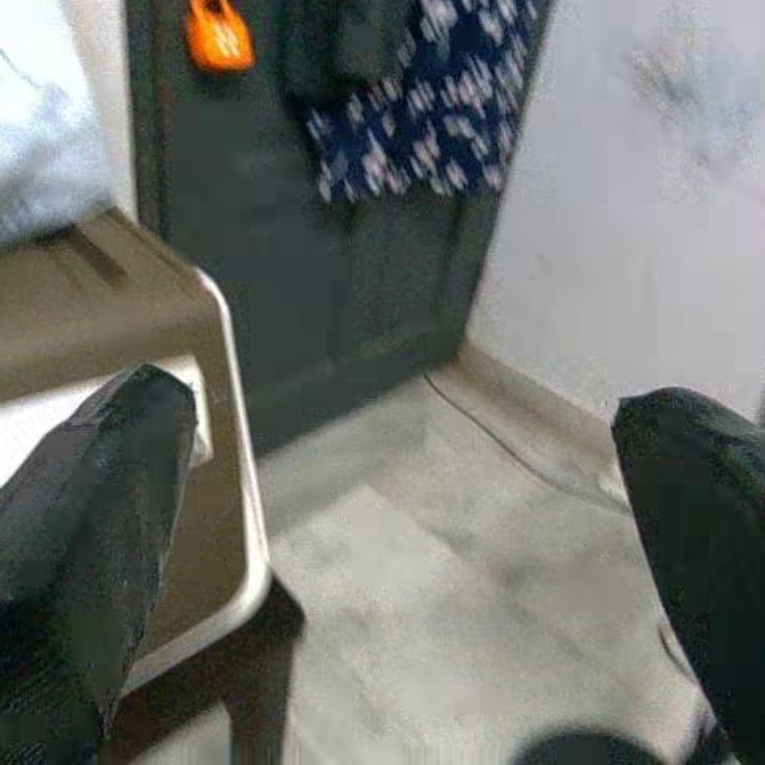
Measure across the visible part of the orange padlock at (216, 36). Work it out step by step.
True size ≈ 7.4 cm
Endpoints: (187, 36), (251, 36)
Size in the image = 251 − 187 = 64 px
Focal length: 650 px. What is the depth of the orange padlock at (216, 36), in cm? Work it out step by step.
Distance = focal length × true size ÷ size in the image = 650 × 7.4 ÷ 64 = 75.2 cm
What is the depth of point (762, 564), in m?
0.07
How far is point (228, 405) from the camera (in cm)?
34.0
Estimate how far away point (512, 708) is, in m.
0.88
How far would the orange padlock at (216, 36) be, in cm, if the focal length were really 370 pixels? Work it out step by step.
Distance = focal length × true size ÷ size in the image = 370 × 7.4 ÷ 64 = 42.8 cm
